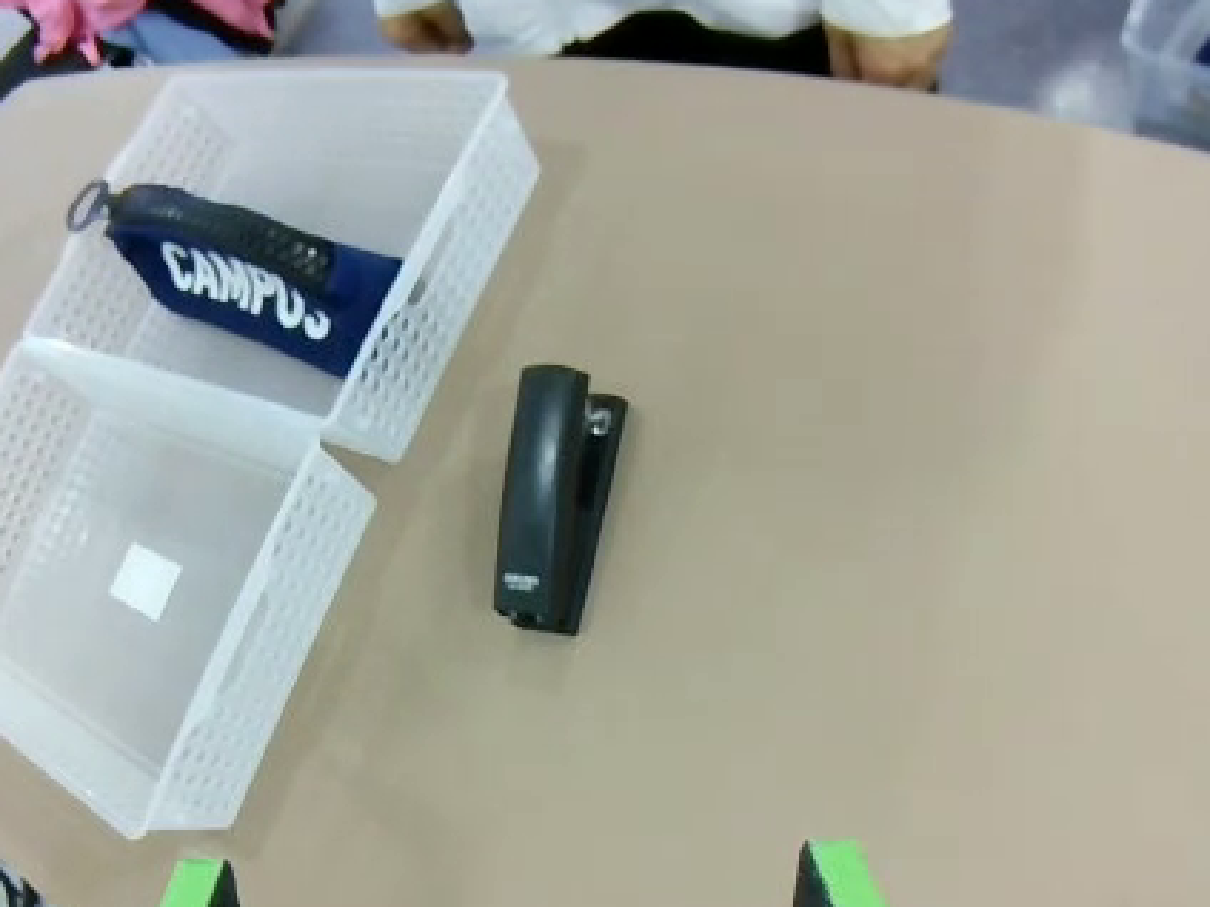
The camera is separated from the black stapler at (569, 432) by 0.449 m.
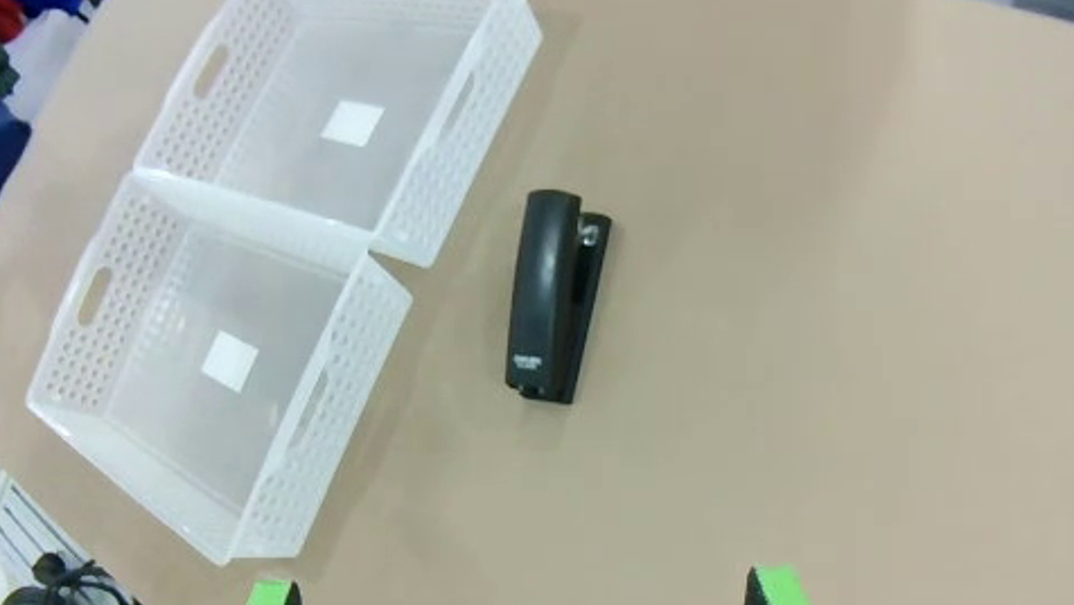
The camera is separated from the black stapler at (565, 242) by 0.449 m.
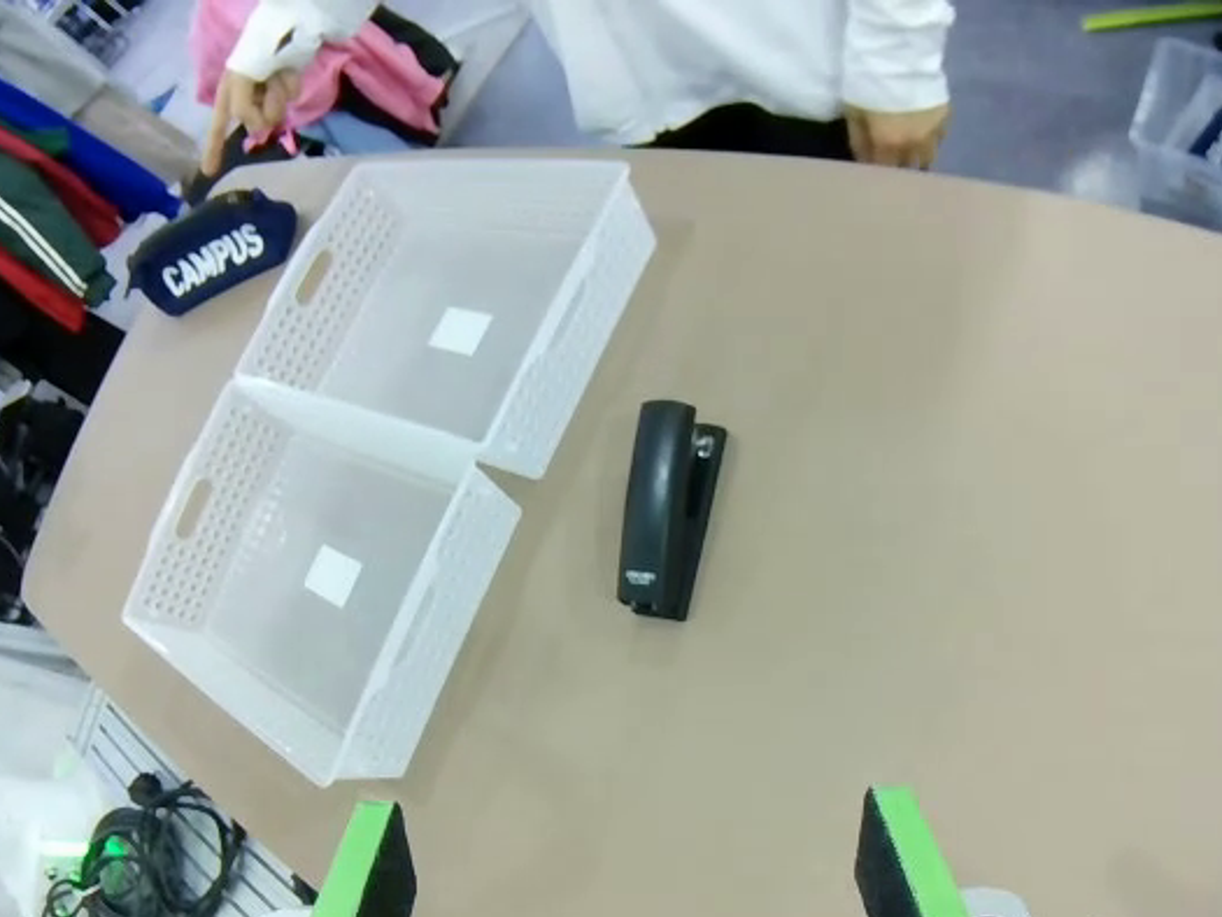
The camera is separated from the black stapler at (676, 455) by 0.448 m.
